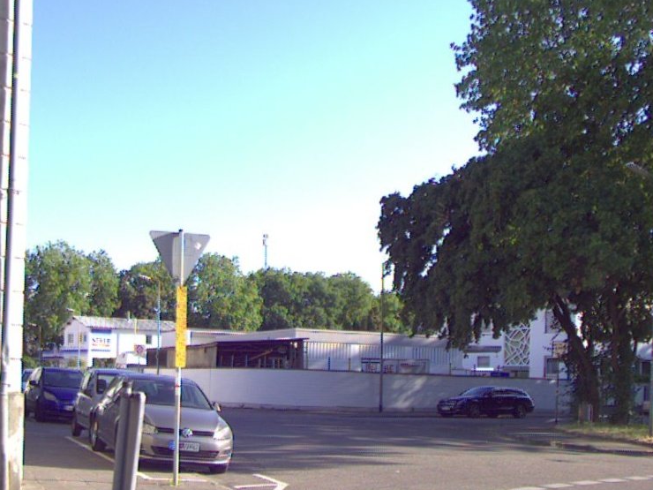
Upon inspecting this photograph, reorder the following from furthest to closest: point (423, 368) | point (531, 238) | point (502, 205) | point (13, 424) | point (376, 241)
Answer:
point (423, 368) > point (376, 241) > point (502, 205) > point (531, 238) > point (13, 424)

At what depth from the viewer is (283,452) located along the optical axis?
15.1 meters

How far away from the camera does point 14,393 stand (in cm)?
889

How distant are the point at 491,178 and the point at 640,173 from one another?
3960mm

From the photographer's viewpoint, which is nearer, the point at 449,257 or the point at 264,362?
the point at 449,257

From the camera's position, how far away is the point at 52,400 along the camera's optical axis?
74.8ft

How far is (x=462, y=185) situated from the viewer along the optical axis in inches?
1095

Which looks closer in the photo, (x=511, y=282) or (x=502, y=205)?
(x=511, y=282)

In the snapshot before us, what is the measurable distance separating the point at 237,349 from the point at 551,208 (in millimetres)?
22714

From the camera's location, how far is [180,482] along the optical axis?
10481mm

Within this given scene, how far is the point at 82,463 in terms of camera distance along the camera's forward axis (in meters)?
11.8

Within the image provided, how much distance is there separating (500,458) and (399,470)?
110 inches

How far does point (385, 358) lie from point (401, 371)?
6.01ft

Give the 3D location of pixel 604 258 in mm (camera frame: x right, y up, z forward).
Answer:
(6983, -402, 23103)

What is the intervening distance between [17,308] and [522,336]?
53252mm

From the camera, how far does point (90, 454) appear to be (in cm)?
1331

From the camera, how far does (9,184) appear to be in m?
9.11

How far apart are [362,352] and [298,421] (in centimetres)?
1942

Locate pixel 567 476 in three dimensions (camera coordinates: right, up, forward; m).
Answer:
(3.47, -3.23, 12.74)

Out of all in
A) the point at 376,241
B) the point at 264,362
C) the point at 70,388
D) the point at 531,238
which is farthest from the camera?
the point at 264,362

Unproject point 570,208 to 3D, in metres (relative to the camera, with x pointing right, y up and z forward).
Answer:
(6.38, 0.84, 24.25)

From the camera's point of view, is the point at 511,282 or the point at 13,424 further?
the point at 511,282

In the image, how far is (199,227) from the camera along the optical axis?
457 inches
